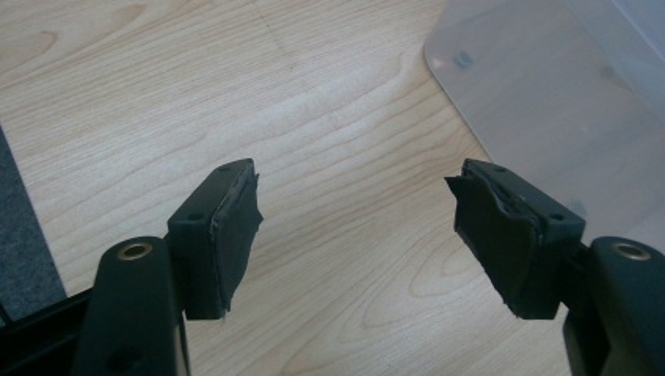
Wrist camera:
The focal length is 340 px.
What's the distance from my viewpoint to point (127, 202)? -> Roughly 17.3 cm
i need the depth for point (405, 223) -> Roughly 19.0 cm
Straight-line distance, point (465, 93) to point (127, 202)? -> Roughly 19.7 cm
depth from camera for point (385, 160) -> Roughly 19.9 cm
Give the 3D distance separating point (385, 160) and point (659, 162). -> Roughly 11.8 cm
